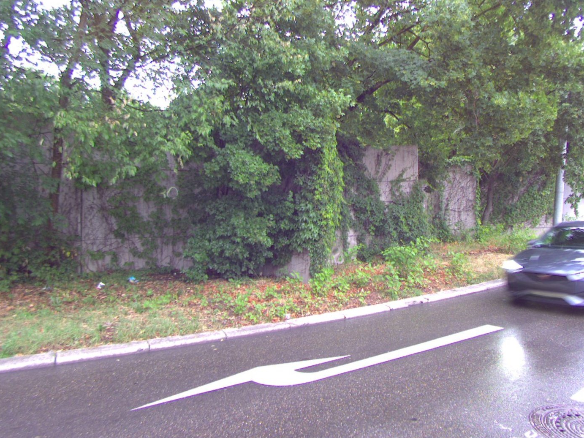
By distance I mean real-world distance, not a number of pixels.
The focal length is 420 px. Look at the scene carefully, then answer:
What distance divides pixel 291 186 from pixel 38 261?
16.3ft

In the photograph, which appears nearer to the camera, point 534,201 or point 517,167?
point 517,167

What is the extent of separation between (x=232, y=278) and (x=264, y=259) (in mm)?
740

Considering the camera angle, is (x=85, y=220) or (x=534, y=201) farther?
(x=534, y=201)

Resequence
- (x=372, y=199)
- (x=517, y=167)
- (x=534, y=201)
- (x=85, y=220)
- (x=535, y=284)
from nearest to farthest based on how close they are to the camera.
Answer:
(x=535, y=284)
(x=85, y=220)
(x=372, y=199)
(x=517, y=167)
(x=534, y=201)

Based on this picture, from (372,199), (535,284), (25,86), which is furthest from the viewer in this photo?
(372,199)

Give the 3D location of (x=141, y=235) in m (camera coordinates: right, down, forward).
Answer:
(-3.40, 0.35, 9.48)

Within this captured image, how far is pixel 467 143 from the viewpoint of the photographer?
34.0 feet

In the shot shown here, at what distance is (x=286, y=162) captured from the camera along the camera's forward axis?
873cm

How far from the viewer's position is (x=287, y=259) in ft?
29.2

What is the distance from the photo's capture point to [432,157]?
47.9 ft

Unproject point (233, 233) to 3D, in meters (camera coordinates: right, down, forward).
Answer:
(-1.08, 0.25, 7.70)

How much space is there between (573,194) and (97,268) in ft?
77.0

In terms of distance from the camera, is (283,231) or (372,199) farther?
(372,199)

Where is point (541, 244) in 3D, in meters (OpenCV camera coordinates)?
(4.77, 0.47, 8.05)

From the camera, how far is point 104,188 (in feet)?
29.2

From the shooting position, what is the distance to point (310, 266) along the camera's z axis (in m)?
8.21

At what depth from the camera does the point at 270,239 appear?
7.84m

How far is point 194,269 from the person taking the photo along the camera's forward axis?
7.98 meters

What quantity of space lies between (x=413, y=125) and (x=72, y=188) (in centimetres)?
986

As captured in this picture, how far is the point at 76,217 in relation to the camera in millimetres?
8519

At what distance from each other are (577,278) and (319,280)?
4.11 metres

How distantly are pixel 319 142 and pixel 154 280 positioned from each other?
13.1ft
